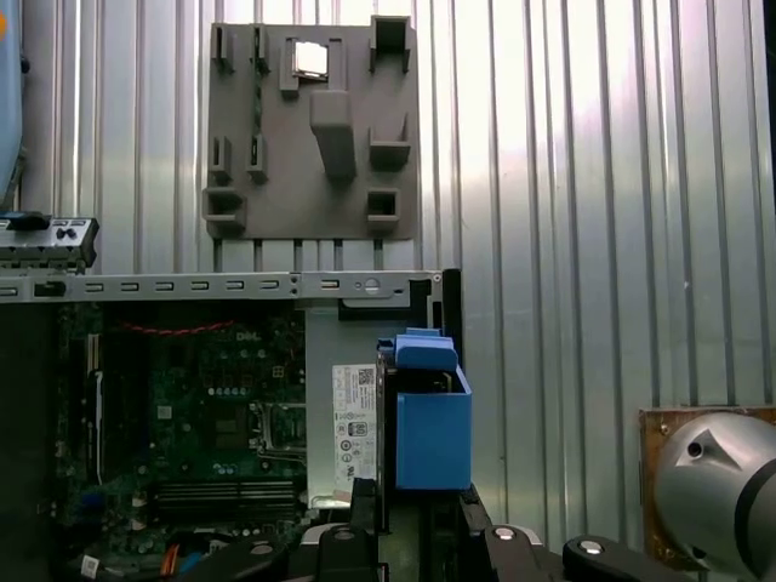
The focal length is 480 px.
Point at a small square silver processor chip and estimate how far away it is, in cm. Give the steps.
Position in the image: (311, 55)
Edges: (310, 43), (310, 78)
Span in pixels = 78 - 43 = 35 px
Actual span ≈ 3.5 cm
Distance from the camera = focal length * actual span / span in pixels = 480 * 3.5 / 35 = 48.0 cm
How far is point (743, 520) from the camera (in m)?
0.377
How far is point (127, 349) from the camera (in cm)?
41.0
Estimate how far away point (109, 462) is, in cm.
38.2
